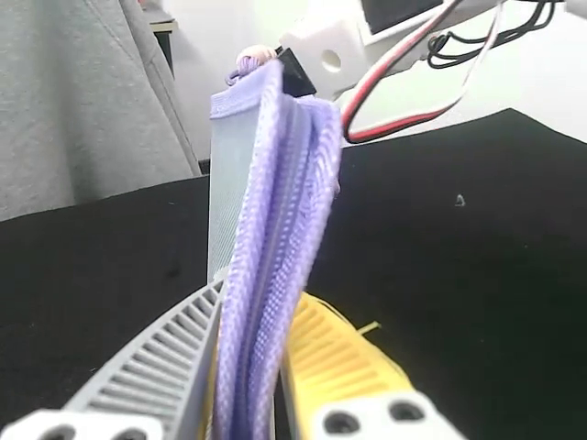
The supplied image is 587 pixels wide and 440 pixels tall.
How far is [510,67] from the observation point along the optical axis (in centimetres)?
78.8

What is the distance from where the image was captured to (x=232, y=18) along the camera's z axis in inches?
58.86

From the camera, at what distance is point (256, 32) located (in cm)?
148.1
